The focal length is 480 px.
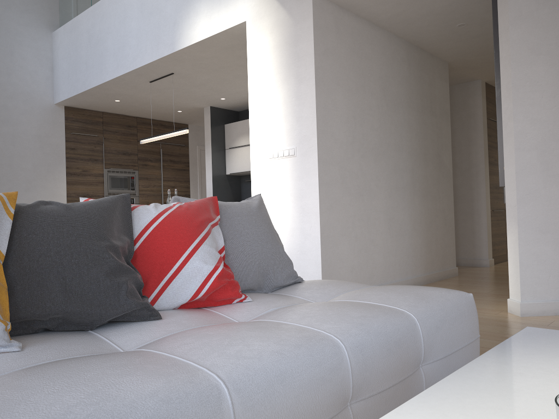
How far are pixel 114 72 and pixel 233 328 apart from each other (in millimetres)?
5291

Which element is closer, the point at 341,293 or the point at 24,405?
the point at 24,405

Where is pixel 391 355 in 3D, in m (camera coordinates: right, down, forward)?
(0.33, 0.43, 1.42)

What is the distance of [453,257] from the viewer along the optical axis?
5582mm

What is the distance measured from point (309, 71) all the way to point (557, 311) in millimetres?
2507

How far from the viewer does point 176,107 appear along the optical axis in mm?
7496

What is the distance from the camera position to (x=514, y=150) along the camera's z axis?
3369 mm

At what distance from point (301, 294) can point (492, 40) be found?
425 cm

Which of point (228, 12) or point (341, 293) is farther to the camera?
point (228, 12)

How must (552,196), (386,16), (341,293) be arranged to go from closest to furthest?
1. (341,293)
2. (552,196)
3. (386,16)

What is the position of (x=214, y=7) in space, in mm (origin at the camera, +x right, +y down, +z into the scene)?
(-620, -1916, 4598)

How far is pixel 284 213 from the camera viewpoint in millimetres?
4012

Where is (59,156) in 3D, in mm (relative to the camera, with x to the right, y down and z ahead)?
(-3212, -770, 7076)

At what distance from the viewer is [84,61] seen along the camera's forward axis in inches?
252

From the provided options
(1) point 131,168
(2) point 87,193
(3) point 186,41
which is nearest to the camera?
(3) point 186,41

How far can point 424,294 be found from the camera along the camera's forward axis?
1817 millimetres

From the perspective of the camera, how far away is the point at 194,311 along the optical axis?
161cm

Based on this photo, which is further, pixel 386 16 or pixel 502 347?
pixel 386 16

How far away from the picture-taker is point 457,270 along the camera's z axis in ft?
18.5

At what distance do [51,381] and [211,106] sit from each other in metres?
6.86

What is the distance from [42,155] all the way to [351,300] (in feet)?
21.0

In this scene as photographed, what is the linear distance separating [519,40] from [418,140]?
1.75 m

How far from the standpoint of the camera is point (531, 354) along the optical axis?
96cm
